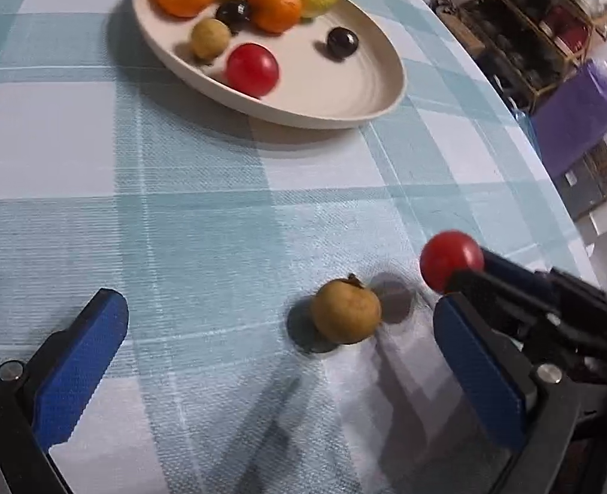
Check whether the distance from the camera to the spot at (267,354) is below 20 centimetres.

yep

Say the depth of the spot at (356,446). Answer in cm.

15.6

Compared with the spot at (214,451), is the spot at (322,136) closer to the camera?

nope

